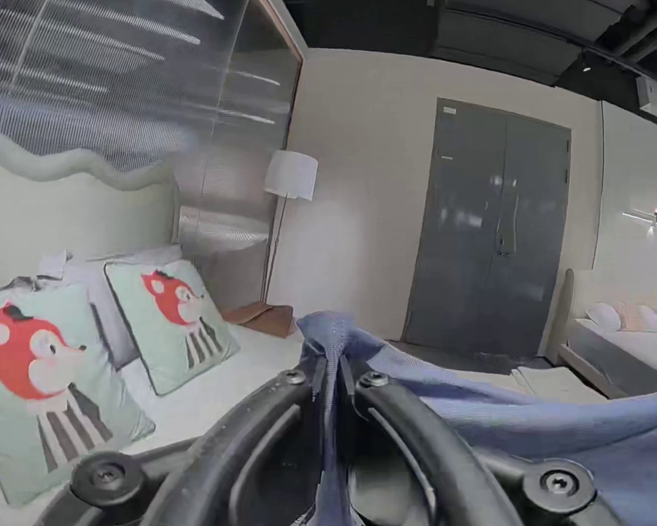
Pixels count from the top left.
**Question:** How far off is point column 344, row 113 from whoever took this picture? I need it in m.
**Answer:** 2.63

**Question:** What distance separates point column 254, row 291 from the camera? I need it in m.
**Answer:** 2.56

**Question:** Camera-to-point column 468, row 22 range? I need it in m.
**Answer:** 1.73

